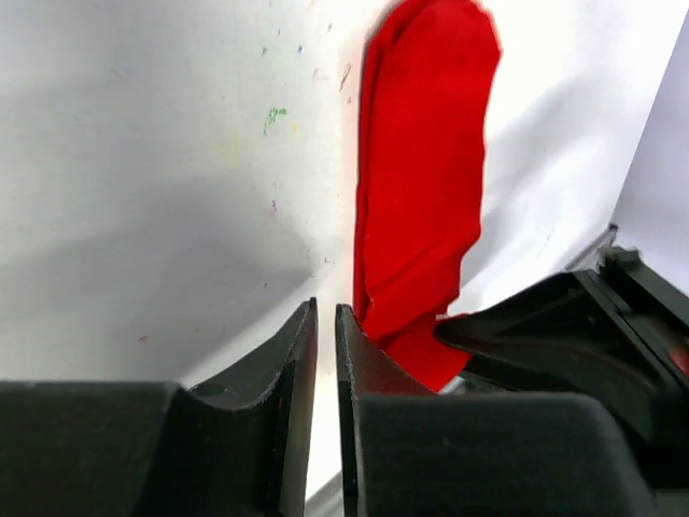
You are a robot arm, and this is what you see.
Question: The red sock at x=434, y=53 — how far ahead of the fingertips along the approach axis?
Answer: 8.9 centimeters

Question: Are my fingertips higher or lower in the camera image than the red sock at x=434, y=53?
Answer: Lower

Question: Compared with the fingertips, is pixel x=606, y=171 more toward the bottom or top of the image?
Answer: Top

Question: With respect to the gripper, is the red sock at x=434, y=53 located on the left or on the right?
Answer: Right

